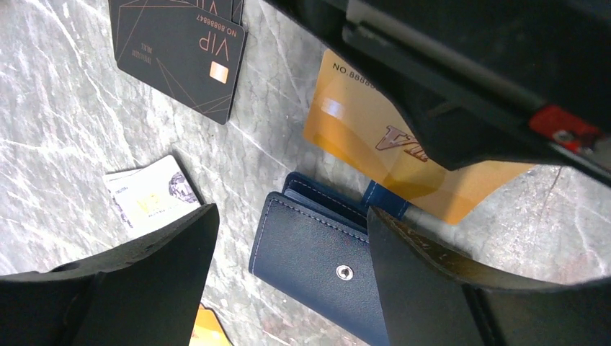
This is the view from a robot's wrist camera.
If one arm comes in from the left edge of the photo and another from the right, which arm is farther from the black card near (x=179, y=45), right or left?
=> right
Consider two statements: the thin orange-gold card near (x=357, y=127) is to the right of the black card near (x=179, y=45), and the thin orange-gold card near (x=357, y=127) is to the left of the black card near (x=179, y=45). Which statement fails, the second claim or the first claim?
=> the second claim
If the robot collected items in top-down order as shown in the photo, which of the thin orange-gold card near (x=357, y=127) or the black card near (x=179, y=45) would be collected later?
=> the thin orange-gold card
